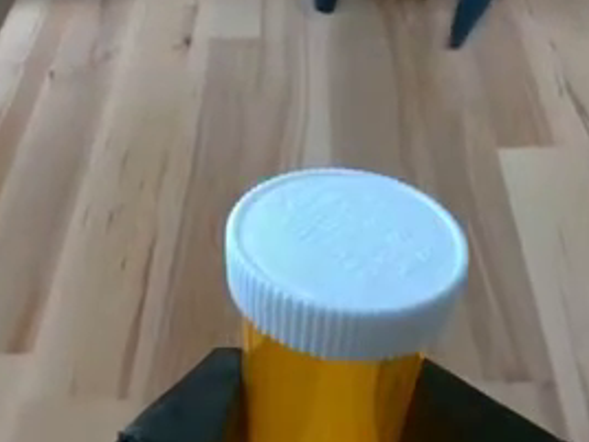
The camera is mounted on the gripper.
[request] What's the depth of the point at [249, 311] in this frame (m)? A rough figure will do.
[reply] 0.08 m from the camera.
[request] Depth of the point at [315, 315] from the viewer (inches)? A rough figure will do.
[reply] About 3 in from the camera.
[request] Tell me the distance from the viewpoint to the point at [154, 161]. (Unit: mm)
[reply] Roughly 391 mm from the viewpoint.
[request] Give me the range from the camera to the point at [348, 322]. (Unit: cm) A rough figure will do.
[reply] That's 7 cm.
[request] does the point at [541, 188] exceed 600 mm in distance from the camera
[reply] No
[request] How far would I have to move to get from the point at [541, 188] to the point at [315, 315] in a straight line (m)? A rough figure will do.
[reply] About 0.32 m apart.
